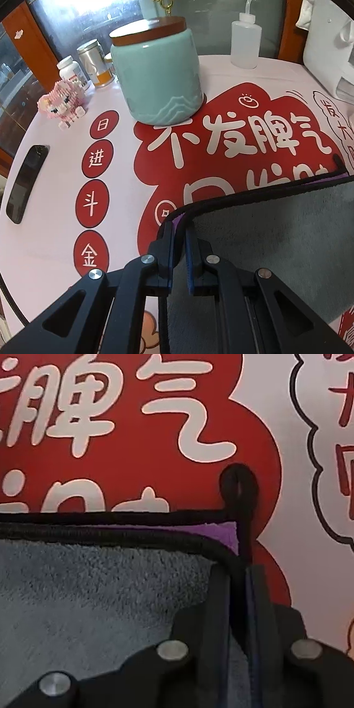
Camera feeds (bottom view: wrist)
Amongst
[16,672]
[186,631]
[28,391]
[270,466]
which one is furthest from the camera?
[28,391]

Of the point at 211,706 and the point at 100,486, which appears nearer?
the point at 211,706

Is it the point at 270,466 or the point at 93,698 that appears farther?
the point at 270,466

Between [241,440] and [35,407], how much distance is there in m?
0.135

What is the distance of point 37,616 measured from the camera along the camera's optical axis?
0.609 feet

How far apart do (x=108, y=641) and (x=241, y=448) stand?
0.416 feet

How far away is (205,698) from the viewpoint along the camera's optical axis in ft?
0.249

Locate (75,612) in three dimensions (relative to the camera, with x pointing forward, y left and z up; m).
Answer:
(0.183, 0.052, -0.042)

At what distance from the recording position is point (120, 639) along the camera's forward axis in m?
0.177

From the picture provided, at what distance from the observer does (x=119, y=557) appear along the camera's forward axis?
0.607 ft

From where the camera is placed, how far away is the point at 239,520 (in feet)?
0.617

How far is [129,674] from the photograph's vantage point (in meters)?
0.080

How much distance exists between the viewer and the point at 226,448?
0.687ft

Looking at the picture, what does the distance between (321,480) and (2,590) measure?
188mm

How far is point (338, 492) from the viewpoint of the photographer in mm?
196

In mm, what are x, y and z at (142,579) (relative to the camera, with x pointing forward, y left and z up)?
(181, 17, -24)

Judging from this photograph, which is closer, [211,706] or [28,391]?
[211,706]

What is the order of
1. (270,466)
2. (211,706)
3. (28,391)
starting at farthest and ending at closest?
(28,391)
(270,466)
(211,706)

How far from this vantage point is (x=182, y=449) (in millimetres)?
211

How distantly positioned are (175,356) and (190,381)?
26mm

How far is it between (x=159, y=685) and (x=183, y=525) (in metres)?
0.114

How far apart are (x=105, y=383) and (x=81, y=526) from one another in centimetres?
10.0

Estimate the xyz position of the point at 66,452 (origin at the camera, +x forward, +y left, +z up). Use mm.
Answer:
(215, 66, 45)
